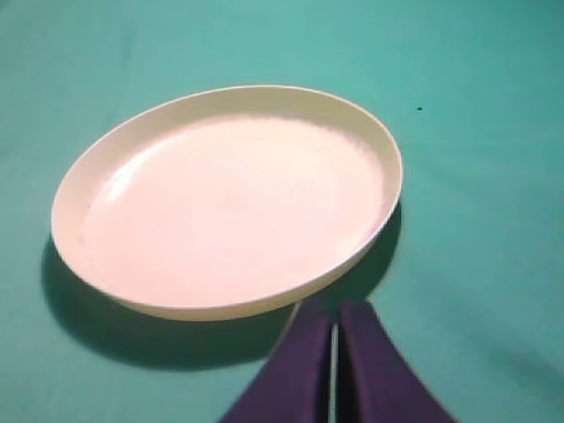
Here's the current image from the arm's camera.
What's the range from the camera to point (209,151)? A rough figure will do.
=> about 40 centimetres
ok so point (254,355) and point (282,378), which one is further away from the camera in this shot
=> point (254,355)
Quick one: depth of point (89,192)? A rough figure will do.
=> about 37 centimetres
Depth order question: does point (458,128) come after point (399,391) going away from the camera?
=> yes
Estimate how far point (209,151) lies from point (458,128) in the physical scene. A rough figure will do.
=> about 16 centimetres
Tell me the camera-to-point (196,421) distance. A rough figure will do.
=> about 26 centimetres
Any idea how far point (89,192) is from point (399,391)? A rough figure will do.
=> about 31 centimetres
